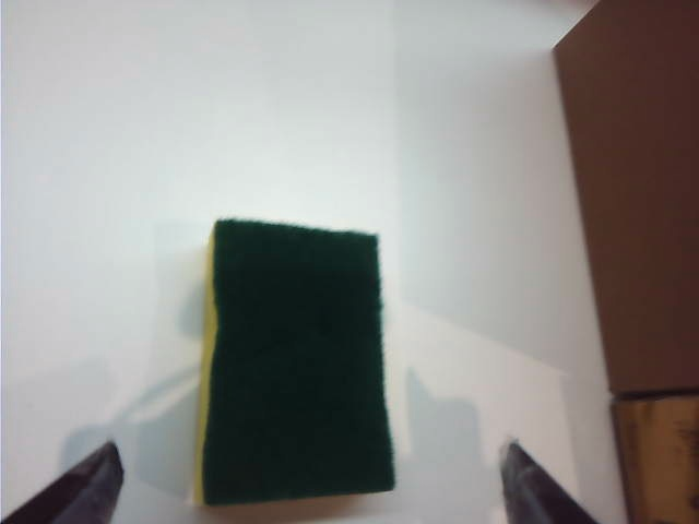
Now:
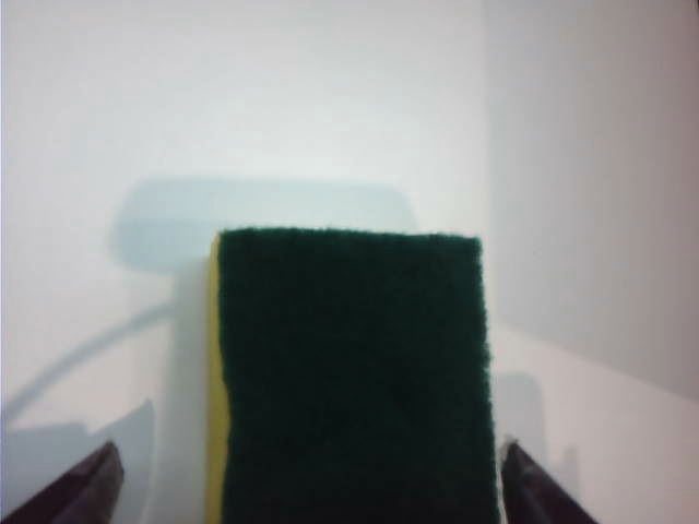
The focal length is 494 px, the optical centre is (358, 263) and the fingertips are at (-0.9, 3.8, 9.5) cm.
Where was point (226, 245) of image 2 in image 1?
[219, 227]
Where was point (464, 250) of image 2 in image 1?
[368, 241]
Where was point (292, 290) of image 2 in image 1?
[255, 255]
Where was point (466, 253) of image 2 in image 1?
[369, 243]
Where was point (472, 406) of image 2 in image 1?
[369, 335]
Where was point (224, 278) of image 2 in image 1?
[217, 246]
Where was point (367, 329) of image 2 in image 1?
[302, 282]
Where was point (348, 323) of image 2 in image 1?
[290, 278]
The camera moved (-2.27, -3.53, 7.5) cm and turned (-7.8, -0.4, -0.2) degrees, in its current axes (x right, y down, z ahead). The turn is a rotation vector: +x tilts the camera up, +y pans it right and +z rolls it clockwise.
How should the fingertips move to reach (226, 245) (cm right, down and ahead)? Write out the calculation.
Match in image 1: (219, 227)
Lens distortion: small
Corrected for the turn = (219, 227) rotated by (7.8, 0.4, 0.2) degrees = (220, 158)
Parallax in y = 158 - 245 = -87 px
Pixels from centre = 158 - 263 = -105 px
Depth = (focal length · move down - pixels from centre · move ahead) / parallax = (494 · (-3.53) - (-105) · 7.5) / (-87) = (-1743.82 - (-787.5)) / (-87) = -956.32 / (-87) = 11.0 cm
Right of the camera = (x - centre x) · depth / focal length = (226 - 358) · 11.0 / 494 = -2.9 cm
Down from the camera = (y - centre y) · depth / focal length = (245 - 263) · 11.0 / 494 = -0.4 cm
Offset = (right, down, depth) - fingertips = (-2.9, -0.4, 11.0) - (-0.9, 3.8, 9.5) = (-2.0, -4.2, 1.5) cm
Between the fingers? no
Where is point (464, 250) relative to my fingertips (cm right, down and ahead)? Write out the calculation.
Match in image 1: (368, 241)
Lens distortion: small
Corrected for the turn = (368, 241) rotated by (7.8, 0.4, 0.2) degrees = (372, 173)
Parallax in x = 372 - 464 = -92 px
Pixels from centre = 372 - 358 = 14 px
Depth = (focal length · move right - pixels from centre · move ahead) / parallax = (494 · (-2.27) - 14 · 7.5) / (-92) = (-1121.38 - 105) / (-92) = -1226.38 / (-92) = 13.3 cm
Right of the camera = (x - centre x) · depth / focal length = (464 - 358) · 13.3 / 494 = 2.9 cm
Down from the camera = (y - centre y) · depth / focal length = (250 - 263) · 13.3 / 494 = -0.4 cm
Offset = (right, down, depth) - fingertips = (2.9, -0.4, 13.3) - (-0.9, 3.8, 9.5) = (3.8, -4.2, 3.8) cm
Between the fingers? no
